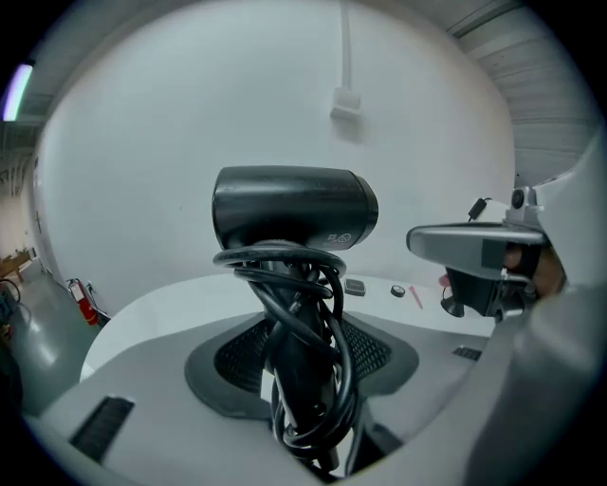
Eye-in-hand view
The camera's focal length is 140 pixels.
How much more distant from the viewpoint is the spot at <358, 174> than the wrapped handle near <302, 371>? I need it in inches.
Approx. 14 in
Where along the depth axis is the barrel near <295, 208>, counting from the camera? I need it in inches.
Approx. 4 in
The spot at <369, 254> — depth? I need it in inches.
Approx. 20 in
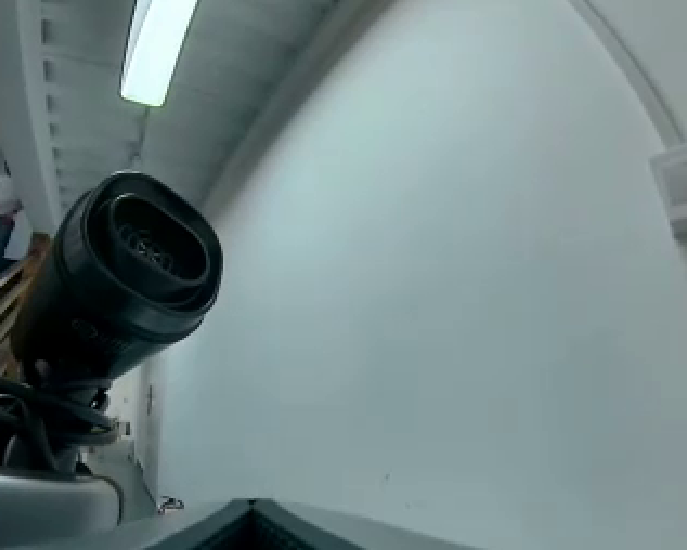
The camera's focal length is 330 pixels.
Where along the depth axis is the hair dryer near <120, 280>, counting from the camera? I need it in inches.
Approx. 3 in
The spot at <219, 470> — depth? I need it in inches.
Approx. 46 in
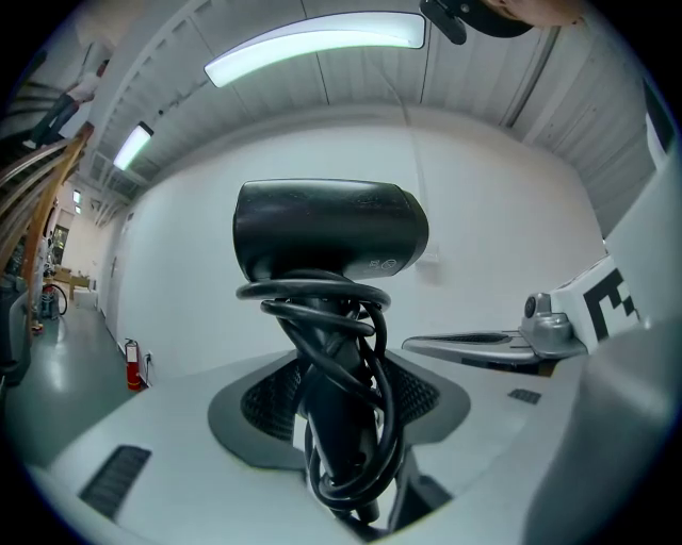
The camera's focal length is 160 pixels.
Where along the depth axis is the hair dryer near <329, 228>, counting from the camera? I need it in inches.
Approx. 4 in
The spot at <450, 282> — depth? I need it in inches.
Approx. 22 in
